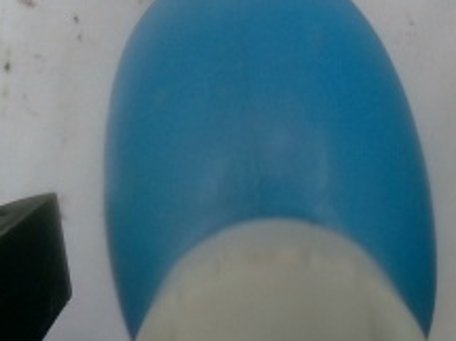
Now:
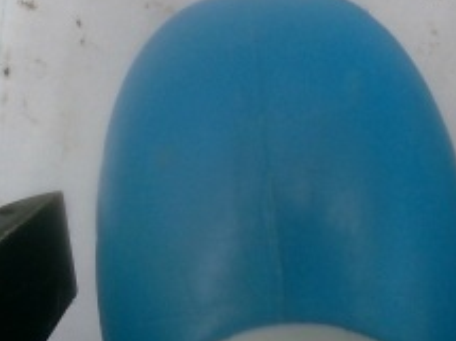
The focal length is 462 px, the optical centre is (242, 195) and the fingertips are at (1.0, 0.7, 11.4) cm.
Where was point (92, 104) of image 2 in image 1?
[89, 97]
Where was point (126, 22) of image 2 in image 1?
[120, 17]
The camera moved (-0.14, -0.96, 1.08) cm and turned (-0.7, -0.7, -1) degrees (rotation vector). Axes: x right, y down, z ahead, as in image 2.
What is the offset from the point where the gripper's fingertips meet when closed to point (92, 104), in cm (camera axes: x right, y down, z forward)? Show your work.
Same point in image 1: (89, 97)
Lens distortion: small
With the camera's turn undone = (89, 97) rotated by (0.7, 0.7, 1) degrees = (97, 89)
Shift in y = 89 - 104 = -15 px
Pixels from centre = 89 - 195 = -106 px
Depth = (focal length · move down - pixels from centre · move ahead) / shift = (462 · (-0.96) - (-106) · 1.08) / (-15) = (-443.52 - (-114.48)) / (-15) = -329.04 / (-15) = 21.9 cm
Right of the camera = (x - centre x) · depth / focal length = (92 - 242) · 21.9 / 462 = -7.1 cm
Down from the camera = (y - centre y) · depth / focal length = (104 - 195) · 21.9 / 462 = -4.3 cm
From the fingertips = (right, down, depth) - fingertips = (-7.1, -4.3, 21.9) - (1.0, 0.7, 11.4) = (-8.1, -5.0, 10.5) cm
Between the fingers? no
